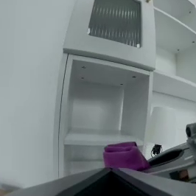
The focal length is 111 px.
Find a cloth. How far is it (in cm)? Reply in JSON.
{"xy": [123, 155], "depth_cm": 17.4}
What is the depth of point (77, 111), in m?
0.53
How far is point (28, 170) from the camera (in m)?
0.47
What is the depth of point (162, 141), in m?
0.46
